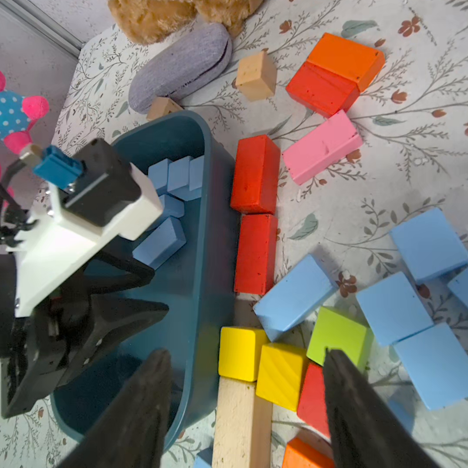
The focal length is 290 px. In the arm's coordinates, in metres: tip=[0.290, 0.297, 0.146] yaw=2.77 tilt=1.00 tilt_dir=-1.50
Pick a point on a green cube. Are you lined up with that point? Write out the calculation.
Green cube: pixel (339, 332)
Where the gripper would land, going straight down: (359, 352)
Gap right in the picture ≈ -0.002 m
Gap up in the picture ≈ 0.011 m
Picture right, in the arm's axes = (cos(yaw), sin(yaw)) = (cos(2.77), sin(2.77)) = (-0.932, 0.363)
Picture up, in the arm's axes = (-sin(yaw), cos(yaw)) = (-0.363, -0.932)
Move = gap right * picture right + gap up * picture up = -0.002 * (-0.932, 0.363) + 0.011 * (-0.363, -0.932) = (-0.002, -0.011) m
New position = tip + move = (0.290, 0.297) + (-0.002, -0.011) = (0.288, 0.286) m
Length of the move = sqrt((-0.002)^2 + (-0.011)^2) = 0.011 m
Lined up (within 0.02 m)? 0.011 < 0.02, so yes
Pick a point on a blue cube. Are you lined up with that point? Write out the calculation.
Blue cube: pixel (426, 240)
Where the gripper would land, going straight down: (359, 352)
Gap right in the picture ≈ 0.053 m
Gap up in the picture ≈ 0.056 m
Picture right, in the arm's axes = (cos(yaw), sin(yaw)) = (cos(2.77), sin(2.77)) = (-0.932, 0.363)
Picture up, in the arm's axes = (-sin(yaw), cos(yaw)) = (-0.363, -0.932)
Move = gap right * picture right + gap up * picture up = 0.053 * (-0.932, 0.363) + 0.056 * (-0.363, -0.932) = (-0.070, -0.033) m
New position = tip + move = (0.290, 0.297) + (-0.070, -0.033) = (0.220, 0.264) m
Length of the move = sqrt((-0.070)^2 + (-0.033)^2) = 0.077 m
Lined up (within 0.02 m)? 0.077 >= 0.02, so no
